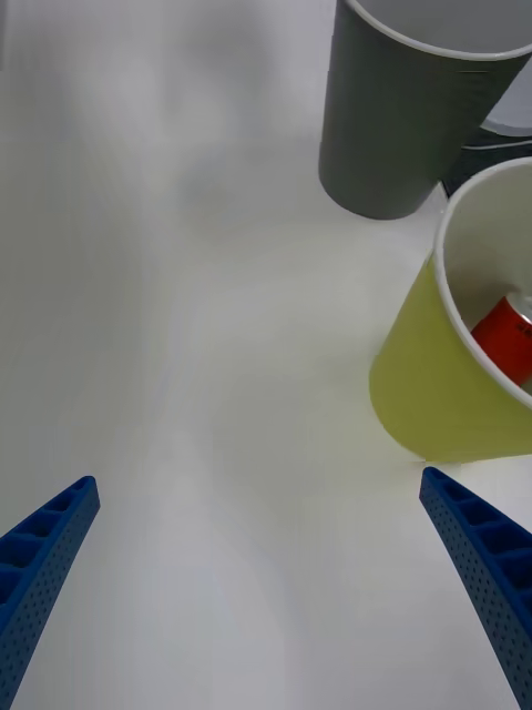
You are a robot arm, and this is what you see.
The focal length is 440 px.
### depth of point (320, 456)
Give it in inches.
Maybe 17.6 inches.

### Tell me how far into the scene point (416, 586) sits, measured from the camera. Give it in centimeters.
Approximately 40.3 centimeters.

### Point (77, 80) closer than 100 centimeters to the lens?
Yes

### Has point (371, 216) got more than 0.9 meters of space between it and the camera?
No

